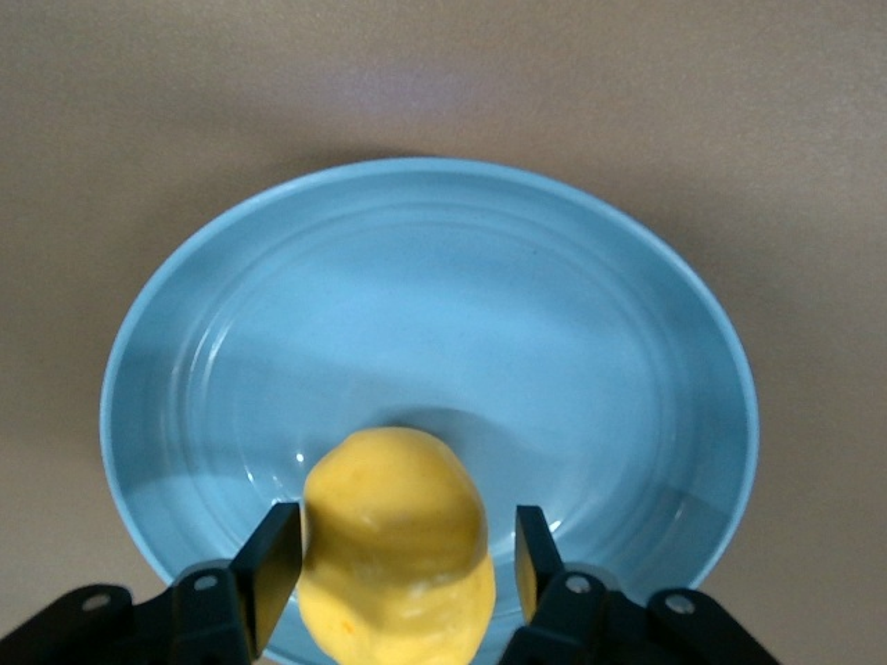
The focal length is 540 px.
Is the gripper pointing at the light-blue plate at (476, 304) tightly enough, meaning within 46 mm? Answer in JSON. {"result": false}
